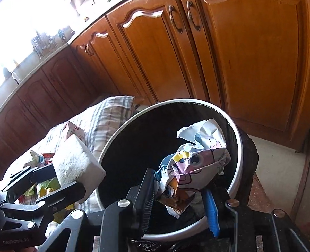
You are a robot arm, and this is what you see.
Of the crumpled wrapper at (195, 164) and the foam block at (77, 159), the camera is closer to the crumpled wrapper.
Measured from the camera, the farther of the spot at pixel (128, 29) and the spot at pixel (170, 125) is the spot at pixel (128, 29).
Relative to the camera, the spot at pixel (247, 162) sits at a depth of 0.15 m.
The spot at pixel (173, 4) is more remote from the camera than the spot at pixel (75, 179) by 0.28 m.
In camera coordinates, the spot at pixel (206, 113) has a depth of 0.22 m.
Taking depth into account, the spot at pixel (75, 179) and the spot at pixel (165, 45) are 0.60 m apart.
The photo places the spot at pixel (165, 45) at a depth of 0.59 m.
